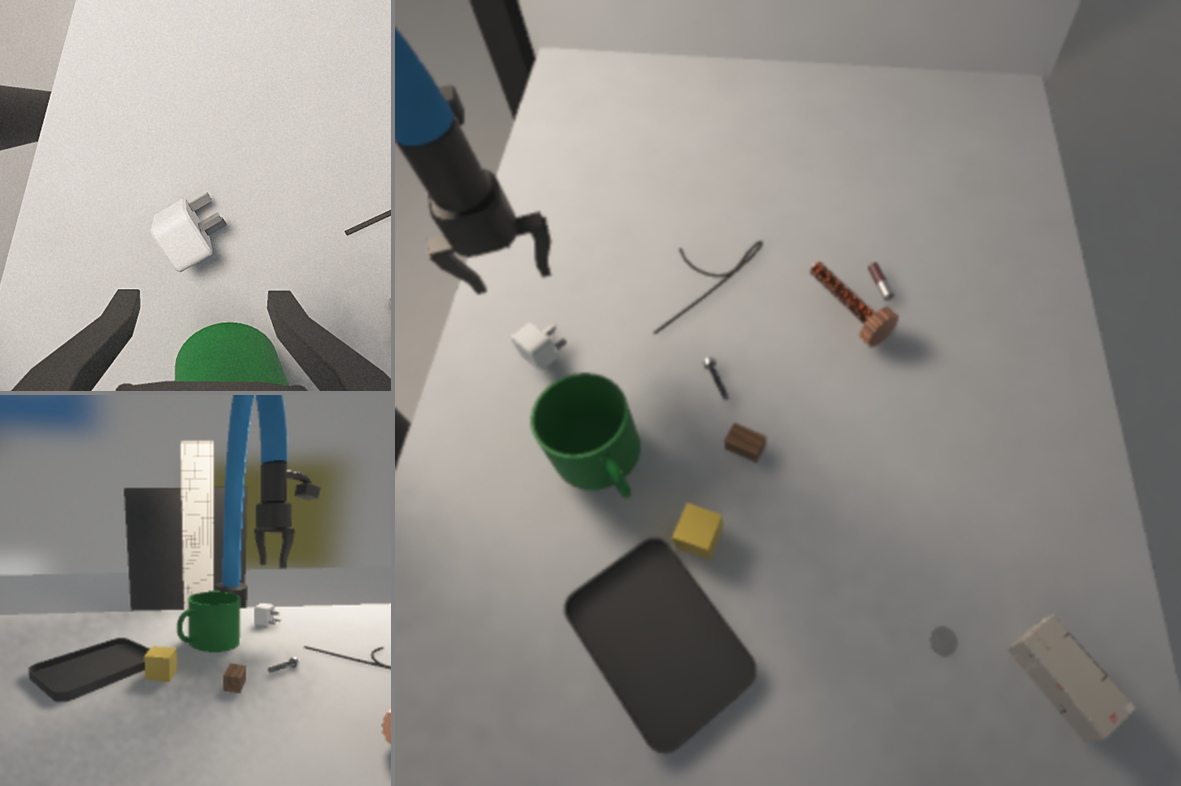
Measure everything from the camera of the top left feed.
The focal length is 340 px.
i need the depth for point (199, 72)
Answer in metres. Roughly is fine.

~0.23 m

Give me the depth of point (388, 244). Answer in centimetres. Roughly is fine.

~27 cm

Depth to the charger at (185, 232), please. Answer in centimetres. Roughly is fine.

~22 cm

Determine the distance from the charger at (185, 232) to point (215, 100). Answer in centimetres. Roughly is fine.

~9 cm

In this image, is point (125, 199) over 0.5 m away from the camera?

no

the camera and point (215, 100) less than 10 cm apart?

no

